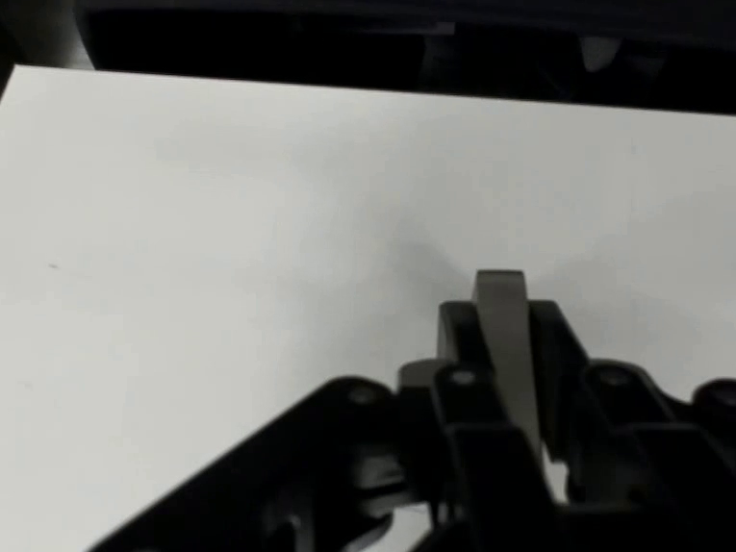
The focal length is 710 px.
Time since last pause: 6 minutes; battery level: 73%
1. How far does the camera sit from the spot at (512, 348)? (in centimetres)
About 15 cm
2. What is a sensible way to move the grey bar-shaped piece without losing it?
Keep a steady hold on its sides and move it slowly.
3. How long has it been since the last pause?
It has been 6 minutes since the last pause.
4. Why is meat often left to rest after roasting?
Resting helps the meat keep its juices when it is cut.
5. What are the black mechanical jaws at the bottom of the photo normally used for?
Gripping and picking up objects
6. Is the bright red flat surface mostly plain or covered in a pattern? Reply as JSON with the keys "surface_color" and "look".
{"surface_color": "white, not red", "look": "mostly plain"}
